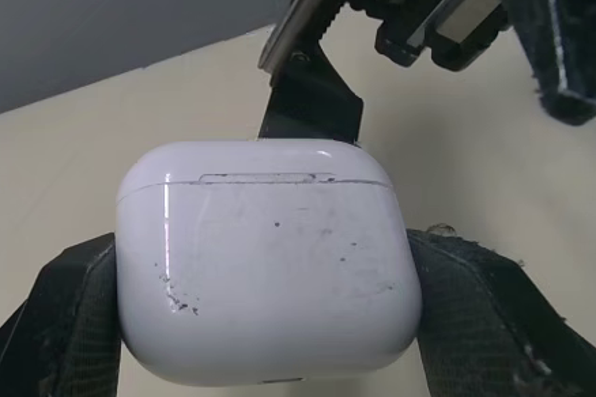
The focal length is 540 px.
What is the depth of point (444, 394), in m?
0.08
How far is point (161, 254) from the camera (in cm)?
8.4
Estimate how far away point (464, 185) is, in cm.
23.5
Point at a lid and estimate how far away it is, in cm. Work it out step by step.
Position in the image: (259, 159)
Edge pixels: (128, 171), (374, 159)
Span in pixels = √((374 − 128)² + (171 − 159)²) = 246 px
Real span ≈ 4.5 cm
Distance from the camera = focal length × real span / span in pixels = 540 × 4.5 / 246 = 9.9 cm
